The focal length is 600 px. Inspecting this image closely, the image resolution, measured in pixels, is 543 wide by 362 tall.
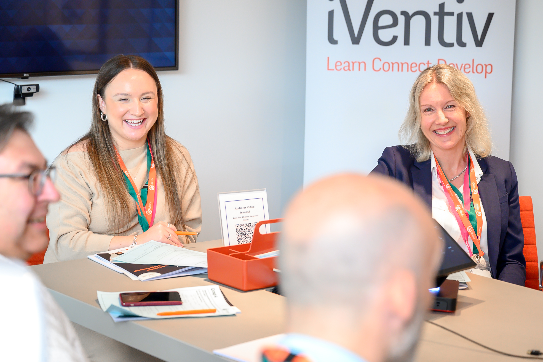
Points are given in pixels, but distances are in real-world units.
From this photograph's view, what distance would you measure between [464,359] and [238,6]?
3.64 metres

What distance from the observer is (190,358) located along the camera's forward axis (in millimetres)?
1501

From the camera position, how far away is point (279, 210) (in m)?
5.02

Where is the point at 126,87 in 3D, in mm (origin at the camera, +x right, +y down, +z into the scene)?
(-686, -441, 2827)

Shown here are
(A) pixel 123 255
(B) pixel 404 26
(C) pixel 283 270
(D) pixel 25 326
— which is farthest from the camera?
(B) pixel 404 26

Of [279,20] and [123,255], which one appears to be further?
[279,20]

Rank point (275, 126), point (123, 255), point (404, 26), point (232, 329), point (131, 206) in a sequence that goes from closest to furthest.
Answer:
point (232, 329), point (123, 255), point (131, 206), point (404, 26), point (275, 126)

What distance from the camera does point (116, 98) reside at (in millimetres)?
2818

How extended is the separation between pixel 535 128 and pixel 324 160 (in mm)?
1532

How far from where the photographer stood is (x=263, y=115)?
189 inches

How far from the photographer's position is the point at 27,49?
3.46 metres

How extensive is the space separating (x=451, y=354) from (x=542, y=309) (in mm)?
534

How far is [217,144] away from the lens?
458 centimetres

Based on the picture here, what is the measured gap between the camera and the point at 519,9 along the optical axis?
171 inches

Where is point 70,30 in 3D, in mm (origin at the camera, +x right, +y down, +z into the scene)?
(-1216, -910, 3617)

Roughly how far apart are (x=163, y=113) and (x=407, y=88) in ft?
6.11

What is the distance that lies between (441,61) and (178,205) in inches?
89.1

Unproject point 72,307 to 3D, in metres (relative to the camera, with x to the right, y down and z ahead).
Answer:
(-0.61, 0.39, 1.83)

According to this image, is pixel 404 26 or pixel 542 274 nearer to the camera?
pixel 542 274

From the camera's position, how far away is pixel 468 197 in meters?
2.78

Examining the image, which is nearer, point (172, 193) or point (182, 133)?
point (172, 193)

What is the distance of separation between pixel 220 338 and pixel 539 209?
3483 mm

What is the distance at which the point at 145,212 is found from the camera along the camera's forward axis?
272cm
